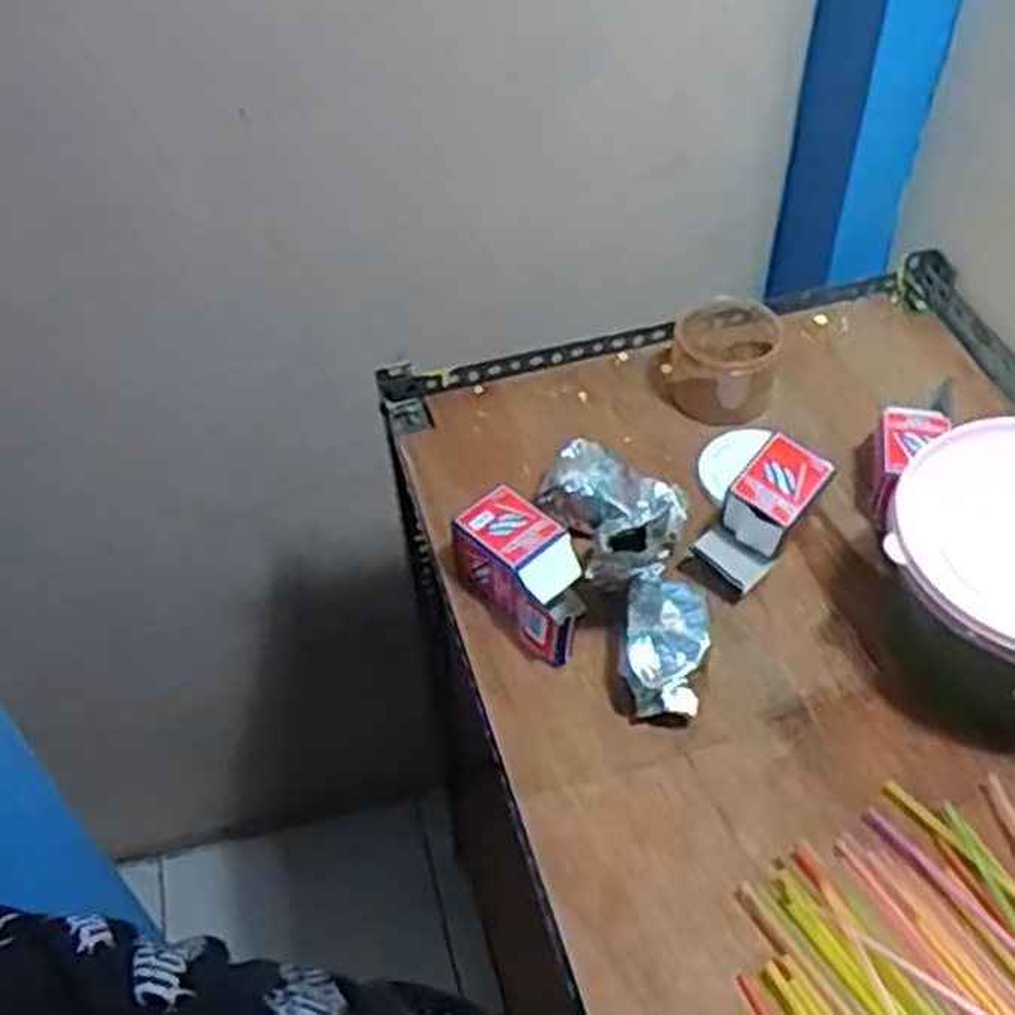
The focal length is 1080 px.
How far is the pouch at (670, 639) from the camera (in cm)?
72.2
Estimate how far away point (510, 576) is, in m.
0.732
